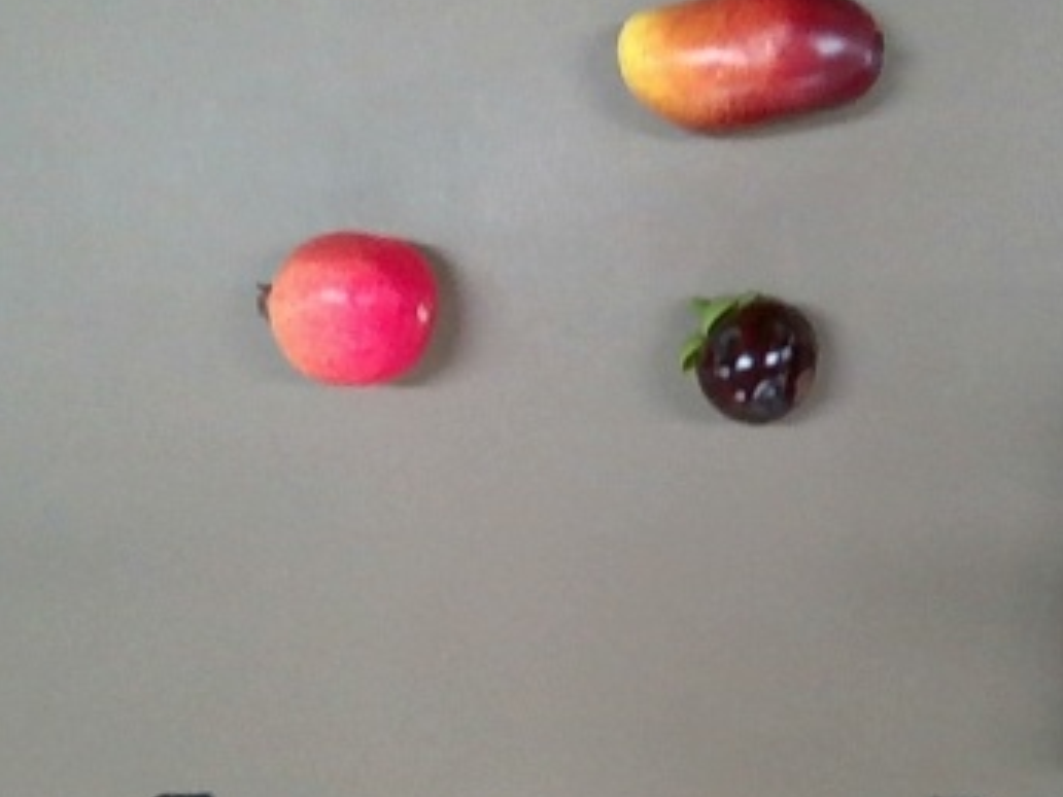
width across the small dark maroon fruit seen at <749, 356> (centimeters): 6.0
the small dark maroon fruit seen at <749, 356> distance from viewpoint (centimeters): 55.8
